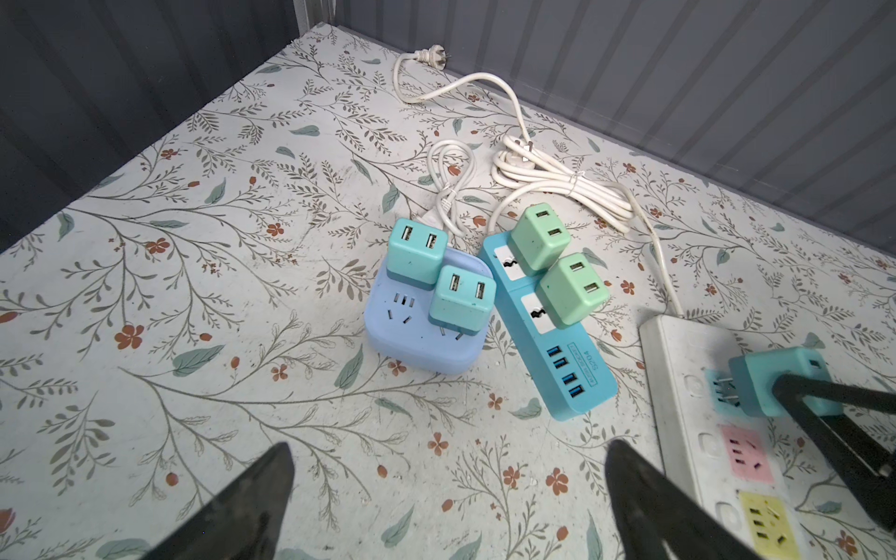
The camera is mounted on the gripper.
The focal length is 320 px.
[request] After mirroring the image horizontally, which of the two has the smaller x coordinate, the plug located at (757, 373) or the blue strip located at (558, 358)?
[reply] the plug
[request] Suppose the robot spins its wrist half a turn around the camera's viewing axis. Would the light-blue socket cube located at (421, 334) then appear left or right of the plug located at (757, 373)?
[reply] right
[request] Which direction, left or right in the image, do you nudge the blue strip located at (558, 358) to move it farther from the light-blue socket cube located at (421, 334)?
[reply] right
